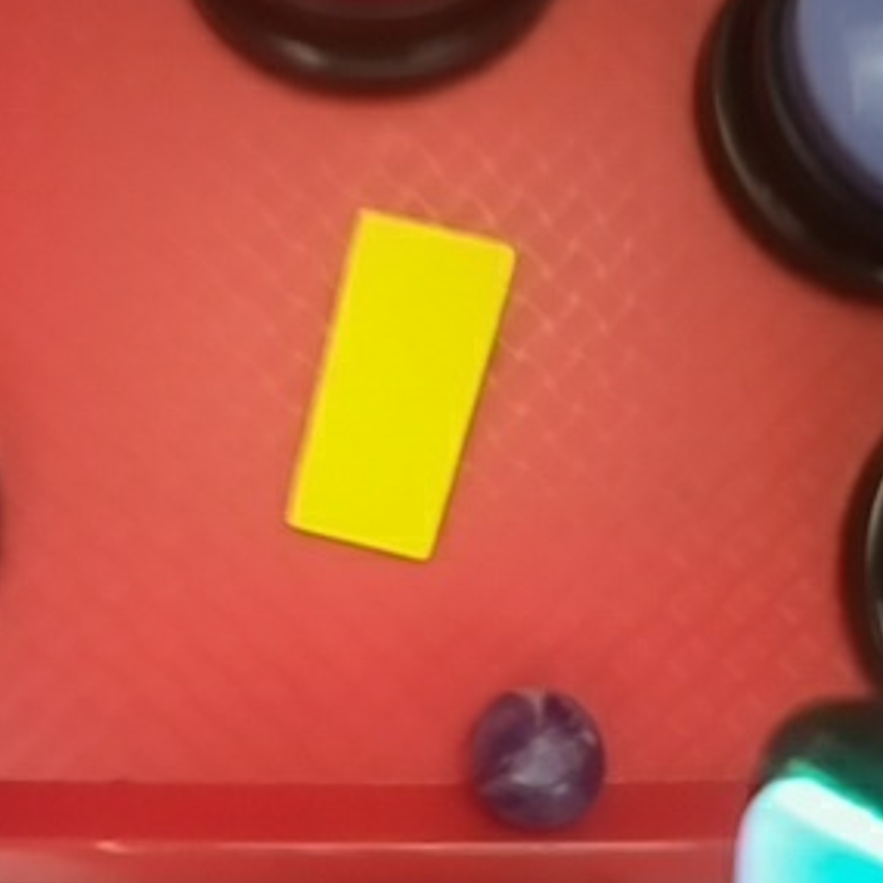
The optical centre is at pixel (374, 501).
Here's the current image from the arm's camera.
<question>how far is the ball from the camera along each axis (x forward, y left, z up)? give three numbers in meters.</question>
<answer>(0.185, -0.030, -0.046)</answer>
